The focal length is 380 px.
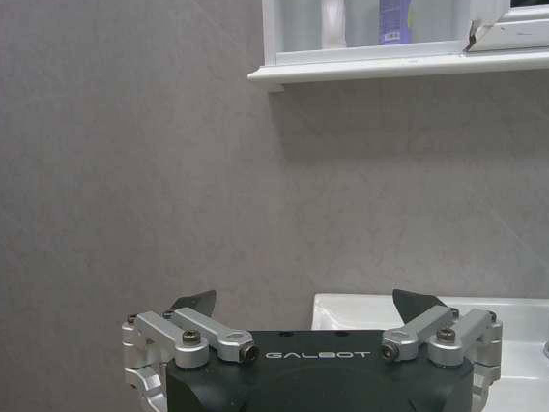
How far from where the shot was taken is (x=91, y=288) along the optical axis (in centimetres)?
79.6

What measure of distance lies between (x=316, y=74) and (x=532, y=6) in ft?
0.921

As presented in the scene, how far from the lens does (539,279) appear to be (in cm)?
61.8

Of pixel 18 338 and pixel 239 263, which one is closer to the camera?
pixel 239 263

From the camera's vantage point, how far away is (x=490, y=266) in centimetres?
63.0

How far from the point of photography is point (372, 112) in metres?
0.624

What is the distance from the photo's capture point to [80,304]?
0.808 metres

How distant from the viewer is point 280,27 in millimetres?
587

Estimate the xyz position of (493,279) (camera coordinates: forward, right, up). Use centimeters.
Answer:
(63.3, 37.7, -12.7)

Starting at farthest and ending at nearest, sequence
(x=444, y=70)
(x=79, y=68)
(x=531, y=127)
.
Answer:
(x=79, y=68) > (x=531, y=127) > (x=444, y=70)

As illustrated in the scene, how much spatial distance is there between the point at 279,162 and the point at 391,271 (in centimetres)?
27.7

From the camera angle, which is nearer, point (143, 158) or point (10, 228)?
point (143, 158)

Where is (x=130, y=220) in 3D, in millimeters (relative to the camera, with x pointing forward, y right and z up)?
(750, -281, -28)

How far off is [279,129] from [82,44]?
40.1cm

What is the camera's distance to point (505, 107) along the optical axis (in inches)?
22.92

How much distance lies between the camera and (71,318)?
0.820 meters

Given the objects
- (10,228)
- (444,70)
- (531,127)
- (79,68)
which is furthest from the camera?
(10,228)

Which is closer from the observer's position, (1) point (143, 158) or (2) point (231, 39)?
(2) point (231, 39)

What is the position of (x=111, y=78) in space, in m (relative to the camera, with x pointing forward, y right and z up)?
(0.706, -0.300, 0.235)

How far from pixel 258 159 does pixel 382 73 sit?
10.25 inches

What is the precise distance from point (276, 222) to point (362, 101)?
0.258 metres

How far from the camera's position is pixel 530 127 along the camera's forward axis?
22.85 inches

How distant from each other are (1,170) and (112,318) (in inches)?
14.95
